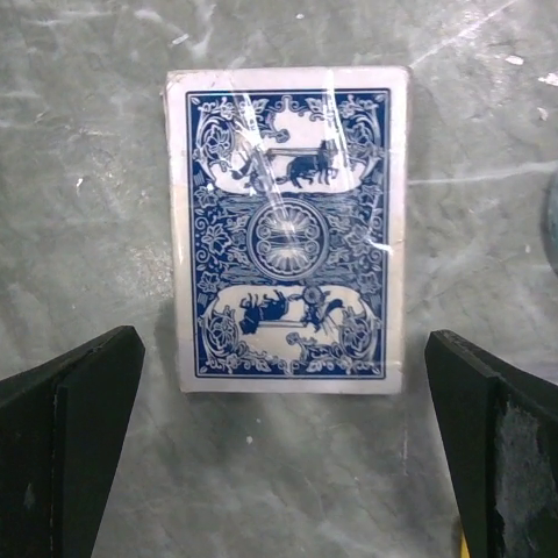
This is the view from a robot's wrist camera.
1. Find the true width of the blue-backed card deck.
64 millimetres.
